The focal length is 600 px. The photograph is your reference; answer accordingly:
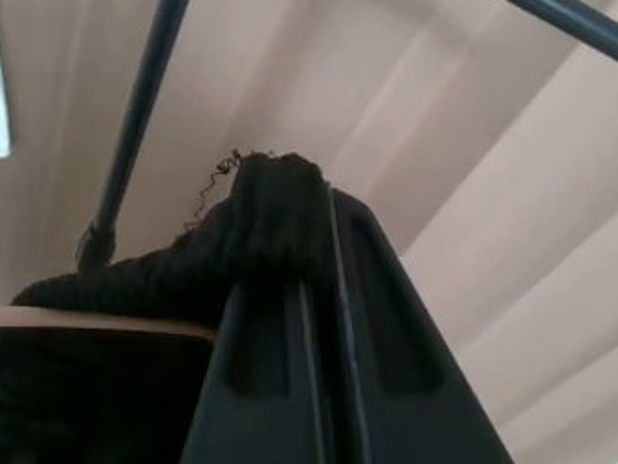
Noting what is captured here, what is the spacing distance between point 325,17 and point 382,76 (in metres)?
0.088

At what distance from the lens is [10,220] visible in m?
0.902

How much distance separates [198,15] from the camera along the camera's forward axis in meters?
0.630

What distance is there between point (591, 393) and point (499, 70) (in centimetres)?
60.8

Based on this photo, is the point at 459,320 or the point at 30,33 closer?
the point at 30,33

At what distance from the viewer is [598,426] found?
3.436 feet

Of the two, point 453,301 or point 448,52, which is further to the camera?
point 453,301

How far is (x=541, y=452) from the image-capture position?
1.127 meters

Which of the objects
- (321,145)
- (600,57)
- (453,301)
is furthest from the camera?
(453,301)

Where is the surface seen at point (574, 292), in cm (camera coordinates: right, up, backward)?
(35.8, -8.2, -83.6)

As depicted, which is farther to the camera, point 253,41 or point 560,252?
point 560,252

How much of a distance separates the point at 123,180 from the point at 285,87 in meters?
0.271

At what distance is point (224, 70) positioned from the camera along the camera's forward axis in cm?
68.6

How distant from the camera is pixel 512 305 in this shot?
867mm

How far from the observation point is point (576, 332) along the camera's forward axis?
2.919 ft

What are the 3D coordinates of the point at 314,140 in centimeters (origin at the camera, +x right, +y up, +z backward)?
(0.5, 11.2, -72.9)

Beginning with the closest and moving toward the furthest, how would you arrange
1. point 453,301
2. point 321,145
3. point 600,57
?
1. point 600,57
2. point 321,145
3. point 453,301

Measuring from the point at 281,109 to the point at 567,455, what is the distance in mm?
854

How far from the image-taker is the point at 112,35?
25.78 inches

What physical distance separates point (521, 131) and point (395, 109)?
139mm

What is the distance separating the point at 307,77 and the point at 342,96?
45 mm

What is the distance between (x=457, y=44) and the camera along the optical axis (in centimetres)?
62.8

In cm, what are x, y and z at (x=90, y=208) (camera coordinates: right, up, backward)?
(-32.1, 3.5, -85.3)
